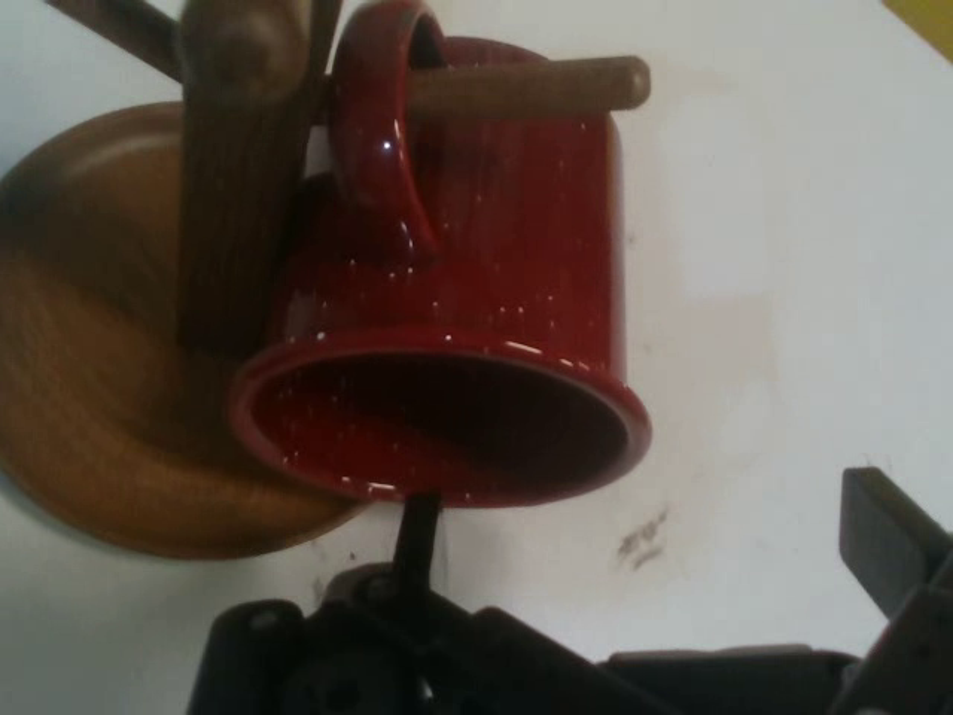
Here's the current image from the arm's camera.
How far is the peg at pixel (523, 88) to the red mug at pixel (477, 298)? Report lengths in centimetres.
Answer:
4.1 centimetres or so.
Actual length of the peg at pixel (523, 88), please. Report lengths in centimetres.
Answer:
4.2 centimetres.
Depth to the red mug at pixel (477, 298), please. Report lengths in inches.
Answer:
I'd estimate 7.0 inches.
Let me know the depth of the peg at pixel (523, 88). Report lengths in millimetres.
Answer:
Its depth is about 157 millimetres.
